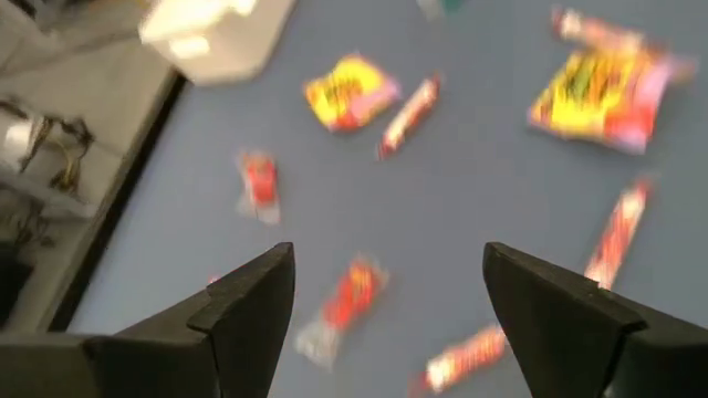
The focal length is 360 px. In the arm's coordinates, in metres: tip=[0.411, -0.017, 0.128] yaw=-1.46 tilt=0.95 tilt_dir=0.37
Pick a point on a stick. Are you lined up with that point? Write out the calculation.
Stick: pixel (470, 356)
Spot straight below the gripper: (450, 342)
Gap right in the picture ≈ 0.011 m
Gap up in the picture ≈ -0.009 m
Picture right, in the arm's axes = (cos(yaw), sin(yaw)) = (cos(-1.46), sin(-1.46)) = (0.111, -0.994)
Picture up, in the arm's axes = (-sin(yaw), cos(yaw)) = (0.994, 0.111)
Move = gap right × picture right + gap up × picture up = 0.011 × (0.111, -0.994) + (-0.009) × (0.994, 0.111) = (-0.008, -0.012) m
Goal = tip + move = (0.411, -0.017) + (-0.008, -0.012) = (0.403, -0.029) m
Distance to move = √((-0.008)² + (-0.012)²) = 0.014 m
Lined up (within 0.02 m)? 0.014 < 0.02, so yes
